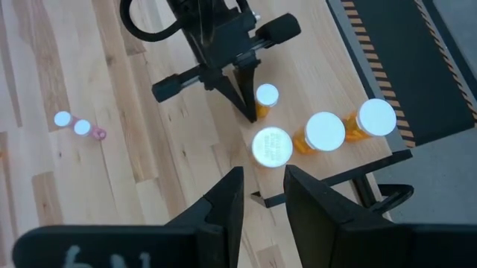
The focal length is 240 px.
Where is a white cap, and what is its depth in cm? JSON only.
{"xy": [272, 145], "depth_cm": 26.7}
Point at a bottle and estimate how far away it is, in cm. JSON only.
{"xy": [371, 122], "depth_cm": 27.9}
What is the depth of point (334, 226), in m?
0.060
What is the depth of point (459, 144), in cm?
139.3
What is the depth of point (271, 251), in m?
0.442
